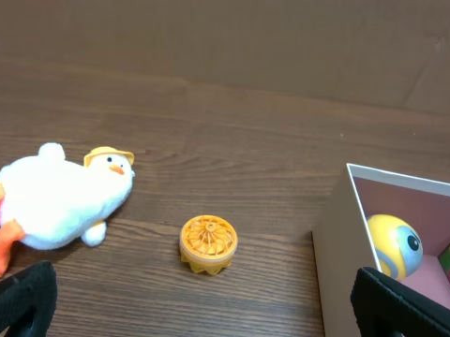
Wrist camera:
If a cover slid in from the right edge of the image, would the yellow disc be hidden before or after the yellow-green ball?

after

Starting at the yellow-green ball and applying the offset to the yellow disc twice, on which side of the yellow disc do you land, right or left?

left

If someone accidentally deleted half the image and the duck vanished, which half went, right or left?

left

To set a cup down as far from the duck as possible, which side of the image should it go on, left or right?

right

